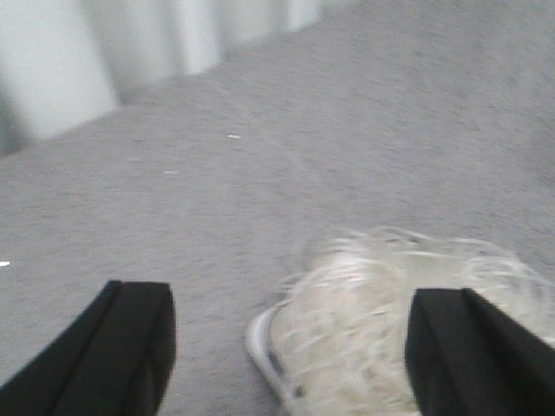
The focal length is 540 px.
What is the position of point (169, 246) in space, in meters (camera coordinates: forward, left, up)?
(0.426, 0.083, -0.030)

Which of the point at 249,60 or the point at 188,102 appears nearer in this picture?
the point at 188,102

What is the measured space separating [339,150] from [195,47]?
0.179 m

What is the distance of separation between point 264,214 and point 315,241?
4.9cm

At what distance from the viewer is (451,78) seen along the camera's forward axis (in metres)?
0.555

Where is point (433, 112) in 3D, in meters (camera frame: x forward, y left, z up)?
(0.523, -0.151, 0.092)

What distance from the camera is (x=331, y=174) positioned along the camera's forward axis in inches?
18.67

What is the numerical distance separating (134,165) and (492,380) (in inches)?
16.82

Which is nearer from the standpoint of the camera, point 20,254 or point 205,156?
point 20,254

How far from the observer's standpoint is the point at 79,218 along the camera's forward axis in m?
0.441

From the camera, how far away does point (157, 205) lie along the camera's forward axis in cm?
45.1

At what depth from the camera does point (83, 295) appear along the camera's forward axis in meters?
0.400

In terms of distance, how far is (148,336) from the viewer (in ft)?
0.308

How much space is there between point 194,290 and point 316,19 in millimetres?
363

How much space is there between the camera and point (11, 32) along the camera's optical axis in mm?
430

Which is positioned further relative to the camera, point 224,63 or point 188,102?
point 224,63

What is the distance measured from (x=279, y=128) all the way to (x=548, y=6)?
0.381m

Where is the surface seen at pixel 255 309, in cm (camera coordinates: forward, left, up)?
(39.4, 1.6, -7.3)

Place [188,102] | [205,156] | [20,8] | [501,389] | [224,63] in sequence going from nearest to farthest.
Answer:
1. [501,389]
2. [20,8]
3. [205,156]
4. [188,102]
5. [224,63]

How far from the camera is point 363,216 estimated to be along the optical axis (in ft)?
1.464

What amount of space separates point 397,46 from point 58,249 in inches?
15.68

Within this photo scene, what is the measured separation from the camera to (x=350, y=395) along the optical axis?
0.320m

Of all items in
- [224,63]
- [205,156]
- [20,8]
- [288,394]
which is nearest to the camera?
[288,394]
